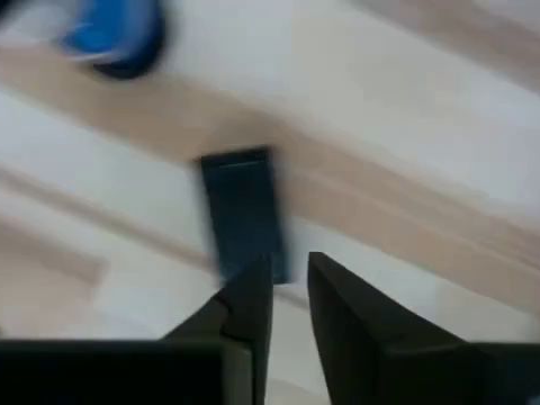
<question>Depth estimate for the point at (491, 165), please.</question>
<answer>The distance from the camera to the point at (491, 165) is 164 millimetres.</answer>
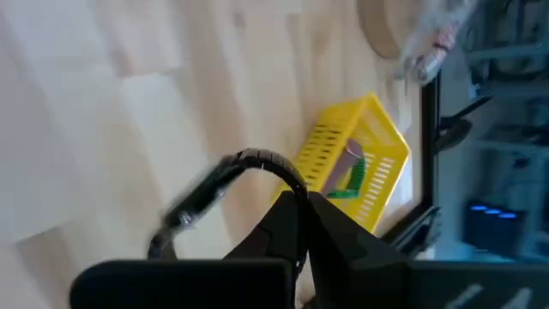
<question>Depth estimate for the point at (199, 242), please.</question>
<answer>The distance from the camera to the point at (199, 242) is 239 millimetres.</answer>
